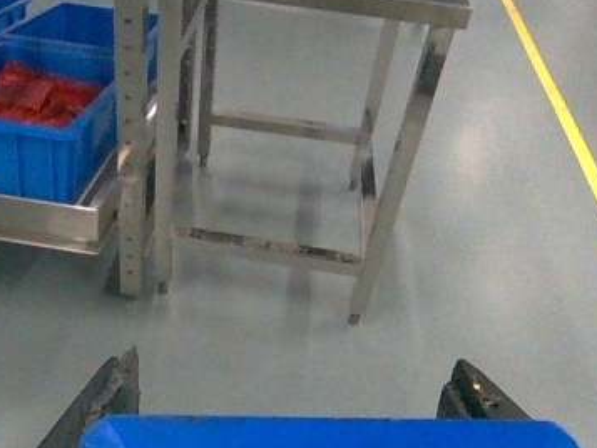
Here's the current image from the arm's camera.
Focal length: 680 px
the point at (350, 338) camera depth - 62.2 in.
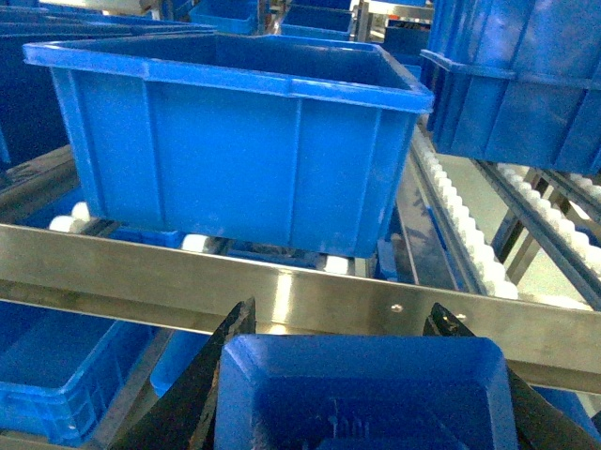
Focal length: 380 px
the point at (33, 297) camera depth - 14.5 in.
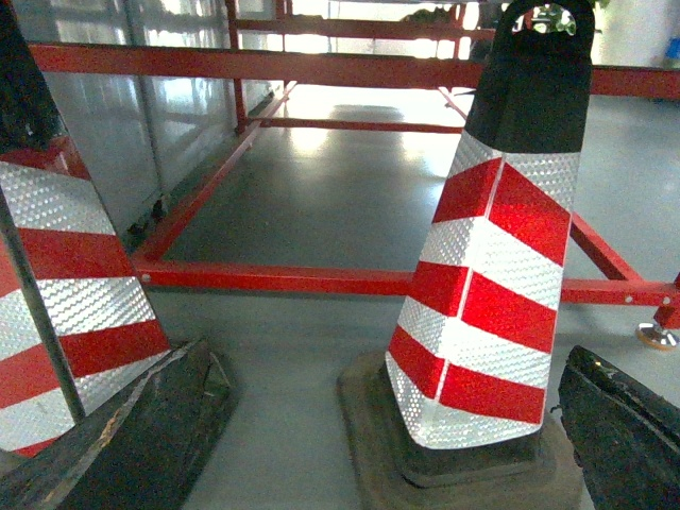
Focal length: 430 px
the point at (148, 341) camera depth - 24.5 in.
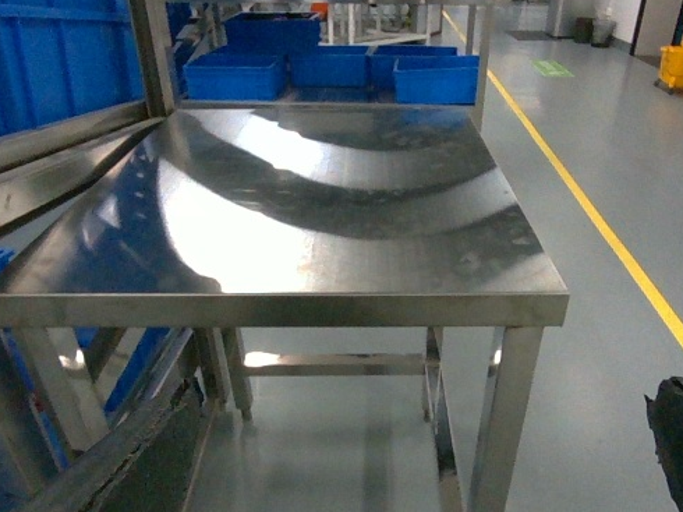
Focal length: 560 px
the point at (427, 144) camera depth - 34.2 in.
